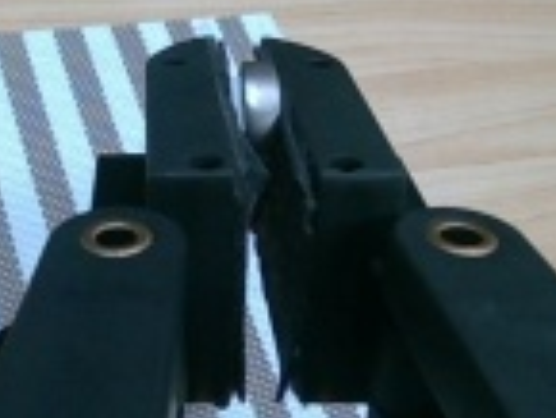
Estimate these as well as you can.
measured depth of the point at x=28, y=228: 0.256 metres
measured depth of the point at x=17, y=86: 0.278 metres
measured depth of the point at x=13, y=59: 0.283 metres
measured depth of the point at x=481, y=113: 0.362 metres
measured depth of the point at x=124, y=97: 0.294 metres
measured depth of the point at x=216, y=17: 0.329 metres
